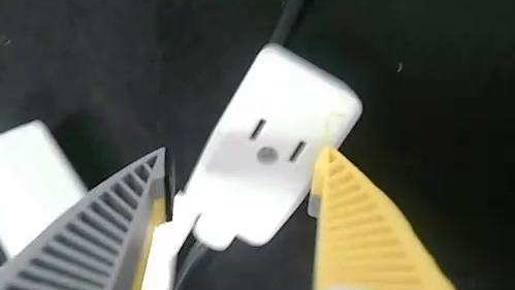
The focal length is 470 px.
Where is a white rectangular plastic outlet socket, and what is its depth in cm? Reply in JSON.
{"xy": [290, 109], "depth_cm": 12.6}
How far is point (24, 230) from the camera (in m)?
0.15
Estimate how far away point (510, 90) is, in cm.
12.7
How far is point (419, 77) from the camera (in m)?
0.14
